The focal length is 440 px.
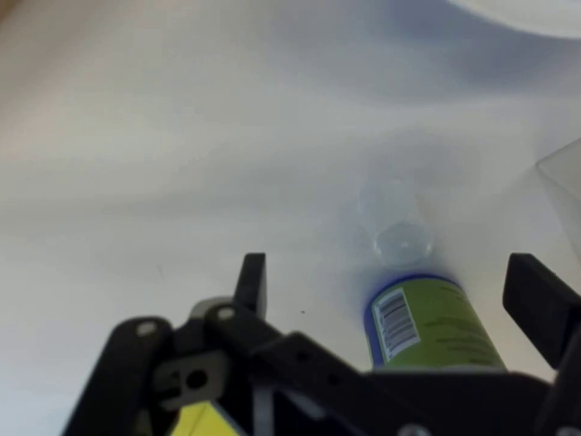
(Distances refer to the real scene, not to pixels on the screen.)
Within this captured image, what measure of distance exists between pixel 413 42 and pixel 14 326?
0.732ft

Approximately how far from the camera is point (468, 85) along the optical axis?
0.165m

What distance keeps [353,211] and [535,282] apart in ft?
0.251

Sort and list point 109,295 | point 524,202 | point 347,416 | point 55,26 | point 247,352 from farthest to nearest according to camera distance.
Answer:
point 109,295, point 524,202, point 55,26, point 247,352, point 347,416

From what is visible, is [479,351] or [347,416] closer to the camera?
[347,416]

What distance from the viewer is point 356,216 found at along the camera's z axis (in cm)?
19.1

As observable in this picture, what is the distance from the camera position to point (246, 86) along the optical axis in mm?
167

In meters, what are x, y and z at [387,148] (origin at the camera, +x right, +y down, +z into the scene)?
(0.039, -0.028, 0.177)

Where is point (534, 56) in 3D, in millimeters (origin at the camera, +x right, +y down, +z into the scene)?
(89, -59, 161)

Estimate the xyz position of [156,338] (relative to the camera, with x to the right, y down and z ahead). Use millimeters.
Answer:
(-31, 28, 104)

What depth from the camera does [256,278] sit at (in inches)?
5.33

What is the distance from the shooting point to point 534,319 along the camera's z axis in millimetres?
137

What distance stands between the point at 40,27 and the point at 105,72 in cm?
2.5

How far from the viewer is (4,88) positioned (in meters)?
0.168

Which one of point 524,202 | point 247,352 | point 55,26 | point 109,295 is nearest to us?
point 247,352

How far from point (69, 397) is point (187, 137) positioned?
167mm

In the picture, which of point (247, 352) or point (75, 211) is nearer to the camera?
point (247, 352)

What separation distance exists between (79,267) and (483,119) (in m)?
0.185

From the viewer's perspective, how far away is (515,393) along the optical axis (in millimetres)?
88

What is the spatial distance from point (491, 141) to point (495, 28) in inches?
1.65

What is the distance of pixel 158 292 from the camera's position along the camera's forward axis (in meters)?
0.211

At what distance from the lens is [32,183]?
0.611 feet

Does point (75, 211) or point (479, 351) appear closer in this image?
point (479, 351)
